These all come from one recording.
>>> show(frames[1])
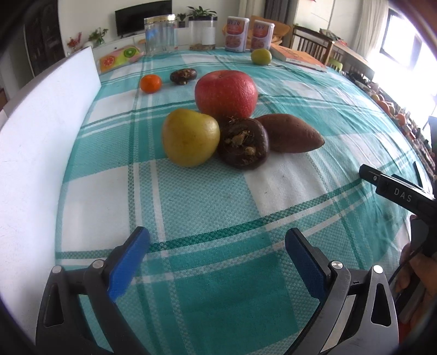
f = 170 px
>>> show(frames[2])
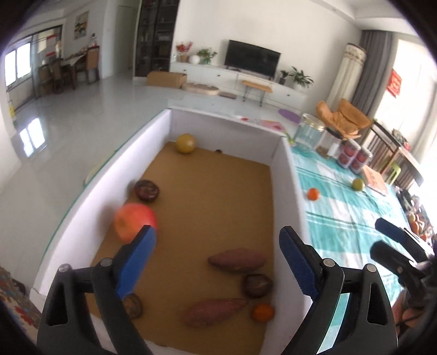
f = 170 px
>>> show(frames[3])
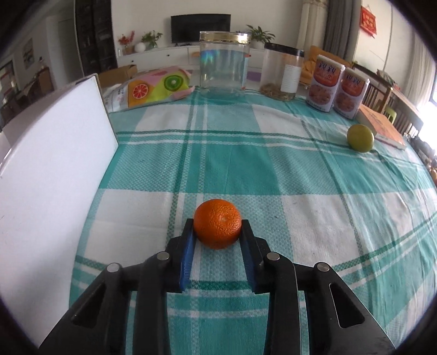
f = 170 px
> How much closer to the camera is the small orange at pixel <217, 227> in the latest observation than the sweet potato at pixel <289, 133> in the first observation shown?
42 mm
